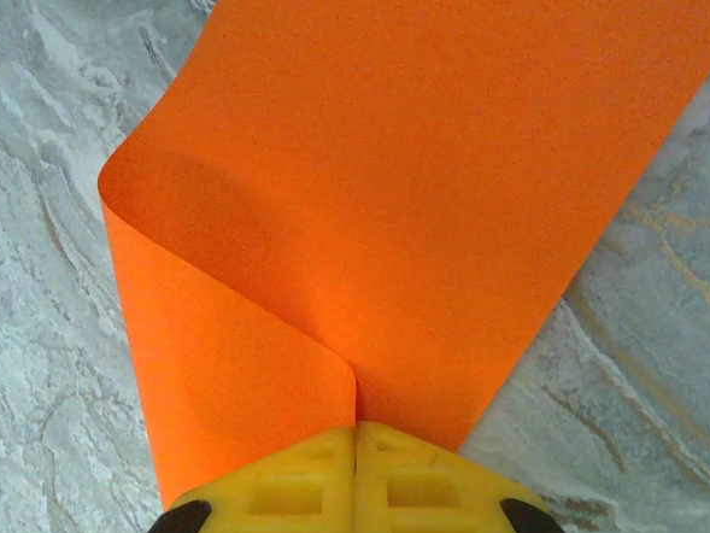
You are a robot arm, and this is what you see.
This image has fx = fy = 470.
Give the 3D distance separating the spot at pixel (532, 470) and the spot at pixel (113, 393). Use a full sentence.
The Euclidean distance from the spot at pixel (532, 470) to the spot at pixel (113, 393) measures 0.103 m.
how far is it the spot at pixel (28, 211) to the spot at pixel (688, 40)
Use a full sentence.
Measured in 3D, the distance from the spot at pixel (28, 211) to the spot at pixel (688, 40) is 0.161 m.
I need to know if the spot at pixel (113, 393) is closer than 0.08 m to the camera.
no
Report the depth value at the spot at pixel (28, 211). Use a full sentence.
The camera sees the spot at pixel (28, 211) at a depth of 0.135 m.
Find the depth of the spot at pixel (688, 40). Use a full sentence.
Along the camera's viewing axis, the spot at pixel (688, 40) is 0.075 m out.
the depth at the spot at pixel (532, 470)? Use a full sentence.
The distance between the lens and the spot at pixel (532, 470) is 0.084 m.
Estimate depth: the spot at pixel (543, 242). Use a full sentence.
The depth of the spot at pixel (543, 242) is 0.082 m.
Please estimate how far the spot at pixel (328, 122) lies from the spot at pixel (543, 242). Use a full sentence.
The straight-line distance between the spot at pixel (328, 122) and the spot at pixel (543, 242) is 0.048 m.
